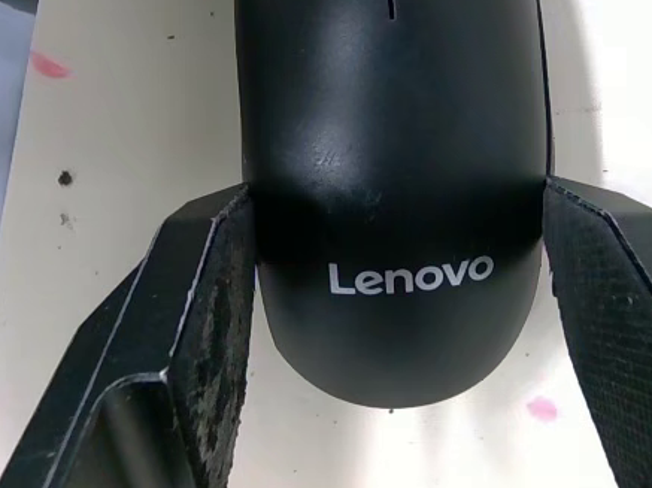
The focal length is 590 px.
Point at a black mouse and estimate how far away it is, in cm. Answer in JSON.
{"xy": [391, 60], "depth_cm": 9.3}
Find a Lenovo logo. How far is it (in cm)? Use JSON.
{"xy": [427, 278], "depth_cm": 8.8}
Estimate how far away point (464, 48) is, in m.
0.10
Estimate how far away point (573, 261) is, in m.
0.09
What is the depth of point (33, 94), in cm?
13.5
